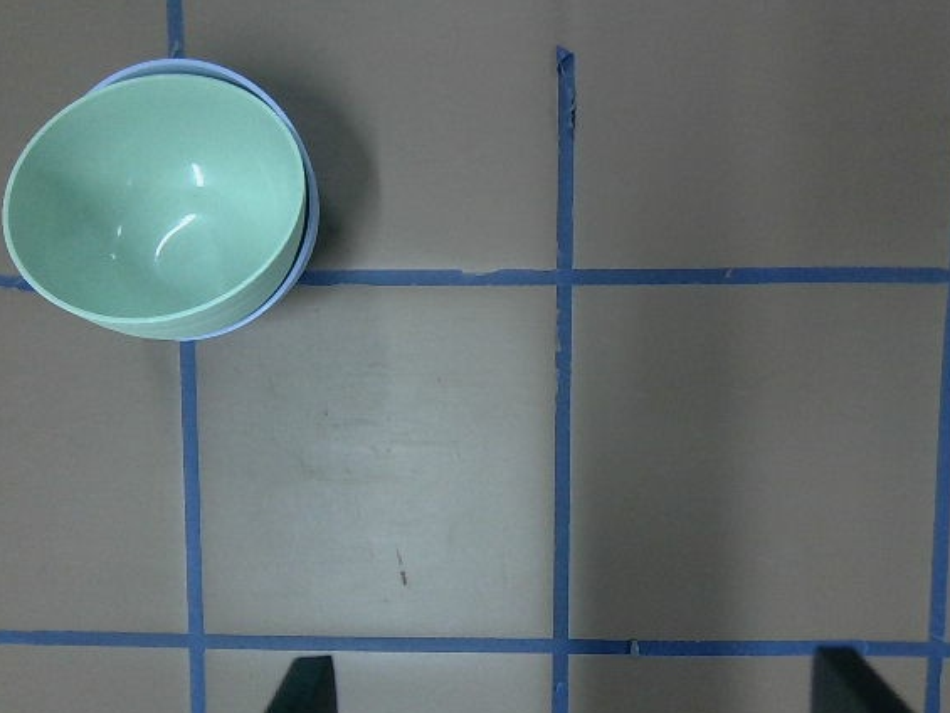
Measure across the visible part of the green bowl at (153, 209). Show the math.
Physical size: about 14.2 cm
Opposite edges: (154, 76), (154, 337)
Apparent size = 337 - 76 = 261 px
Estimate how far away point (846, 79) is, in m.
0.470
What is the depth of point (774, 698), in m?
0.507
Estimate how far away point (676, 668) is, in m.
0.507
